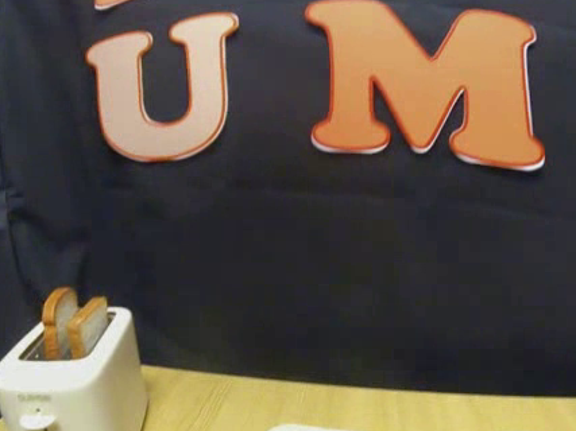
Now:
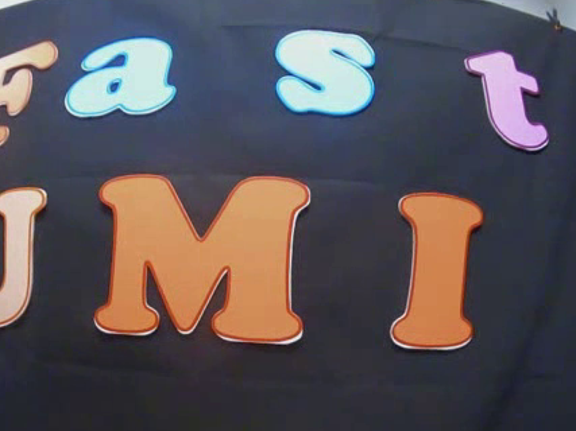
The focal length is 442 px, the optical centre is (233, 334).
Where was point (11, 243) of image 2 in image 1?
[196, 68]
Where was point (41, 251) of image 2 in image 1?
[234, 73]
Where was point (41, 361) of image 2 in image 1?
[237, 190]
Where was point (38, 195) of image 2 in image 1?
[227, 19]
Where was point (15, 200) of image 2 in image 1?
[197, 26]
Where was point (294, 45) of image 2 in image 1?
out of view
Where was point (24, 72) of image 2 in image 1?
out of view
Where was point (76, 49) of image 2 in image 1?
out of view
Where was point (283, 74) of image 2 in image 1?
out of view
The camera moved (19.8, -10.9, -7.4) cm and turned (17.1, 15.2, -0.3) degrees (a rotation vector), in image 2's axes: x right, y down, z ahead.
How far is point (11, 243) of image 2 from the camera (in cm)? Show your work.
Same point in image 1: (196, 68)
Lens distortion: too large to triangulate
Depth ≈ 78.1 cm
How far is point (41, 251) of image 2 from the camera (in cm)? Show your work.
Same point in image 1: (234, 73)
Lens distortion: too large to triangulate
Depth ≈ 77.7 cm
